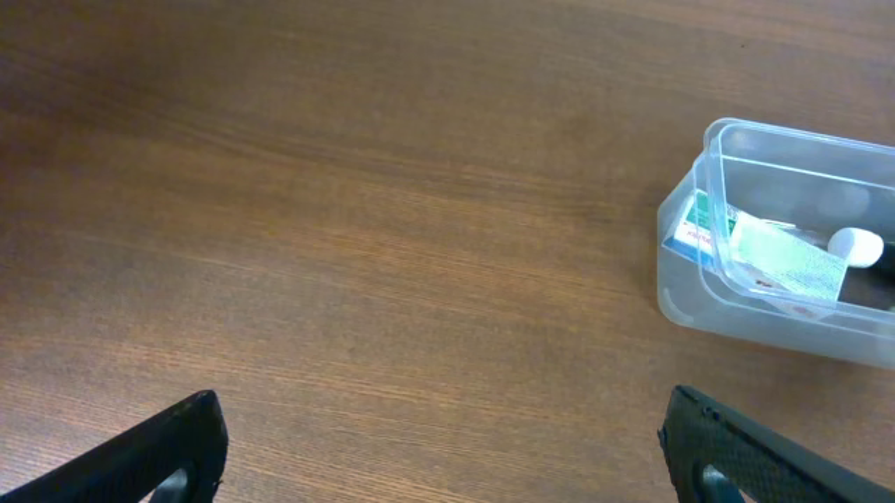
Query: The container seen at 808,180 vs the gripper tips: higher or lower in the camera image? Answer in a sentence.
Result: In the camera image, the container seen at 808,180 appears higher than the gripper tips.
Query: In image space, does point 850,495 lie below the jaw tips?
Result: Yes.
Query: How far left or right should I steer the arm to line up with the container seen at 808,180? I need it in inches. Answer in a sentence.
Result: To line the gripper up with the container seen at 808,180, it needs to move 10.9 inches right.
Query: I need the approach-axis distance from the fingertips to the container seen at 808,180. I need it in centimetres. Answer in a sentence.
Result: Measured along the approach axis, the fingertips are short of the container seen at 808,180 by 26.5 centimetres.
